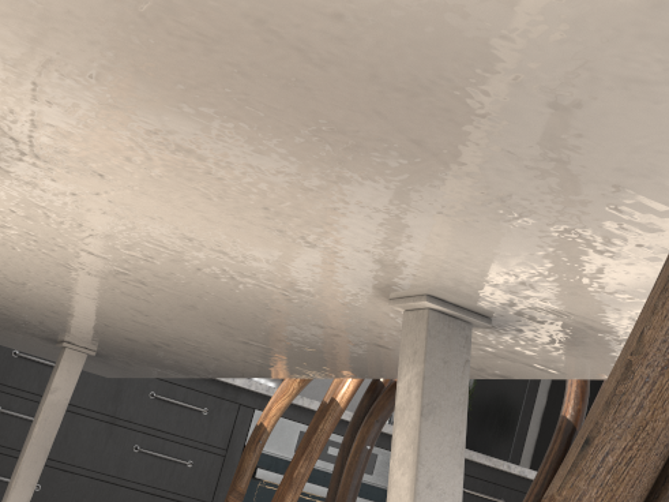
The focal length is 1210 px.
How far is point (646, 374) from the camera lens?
0.26 meters

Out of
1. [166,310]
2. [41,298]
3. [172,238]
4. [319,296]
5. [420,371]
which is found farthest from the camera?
[41,298]

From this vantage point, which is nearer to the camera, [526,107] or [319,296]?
[526,107]

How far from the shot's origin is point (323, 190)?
64 cm

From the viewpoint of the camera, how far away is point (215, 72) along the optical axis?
510mm

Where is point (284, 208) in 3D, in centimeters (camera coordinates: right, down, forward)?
(-3, -2, 70)

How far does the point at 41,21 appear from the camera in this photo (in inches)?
20.1

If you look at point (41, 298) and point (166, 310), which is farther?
point (41, 298)

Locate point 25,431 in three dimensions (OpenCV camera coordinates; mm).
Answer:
(-898, 524, 3493)

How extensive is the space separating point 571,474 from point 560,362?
2.22 feet

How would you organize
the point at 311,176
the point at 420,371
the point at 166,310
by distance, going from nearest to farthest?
the point at 311,176, the point at 420,371, the point at 166,310

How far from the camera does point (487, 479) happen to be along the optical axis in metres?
4.10

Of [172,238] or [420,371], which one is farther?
[172,238]

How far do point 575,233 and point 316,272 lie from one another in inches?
11.5

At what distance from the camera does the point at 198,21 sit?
0.46 metres

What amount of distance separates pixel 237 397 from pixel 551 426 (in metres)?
1.61

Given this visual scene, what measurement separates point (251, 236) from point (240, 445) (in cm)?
303

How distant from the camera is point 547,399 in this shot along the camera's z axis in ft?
16.2

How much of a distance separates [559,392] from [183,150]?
4.39 meters

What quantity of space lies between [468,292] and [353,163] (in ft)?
0.74

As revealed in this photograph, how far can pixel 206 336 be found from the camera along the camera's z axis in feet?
4.49

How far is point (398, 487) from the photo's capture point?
78cm

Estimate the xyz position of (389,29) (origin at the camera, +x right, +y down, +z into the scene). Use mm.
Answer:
(19, -75, 420)
